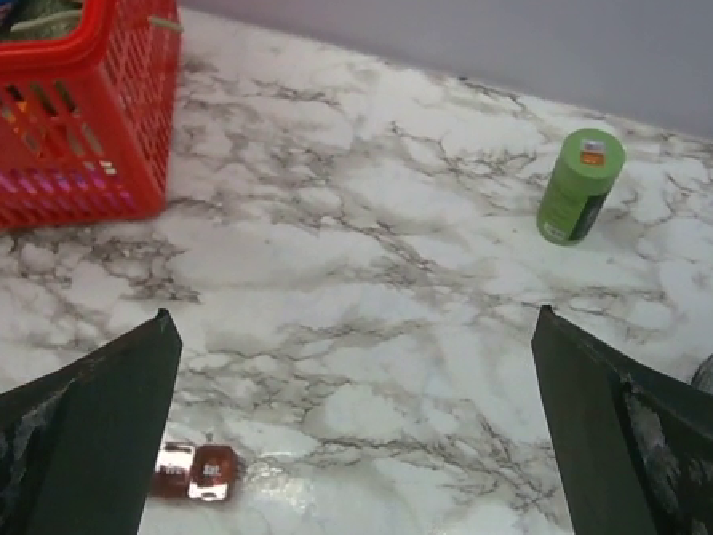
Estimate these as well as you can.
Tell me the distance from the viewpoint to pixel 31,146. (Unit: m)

Around 0.479 meters.

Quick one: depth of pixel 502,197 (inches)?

23.4 inches.

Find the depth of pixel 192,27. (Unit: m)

Pixel 192,27 sits about 0.722 meters away.

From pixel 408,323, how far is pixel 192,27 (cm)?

I get 44.0 centimeters.

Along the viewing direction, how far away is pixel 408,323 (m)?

Maybe 0.539 meters.

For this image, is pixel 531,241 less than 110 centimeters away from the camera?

Yes.

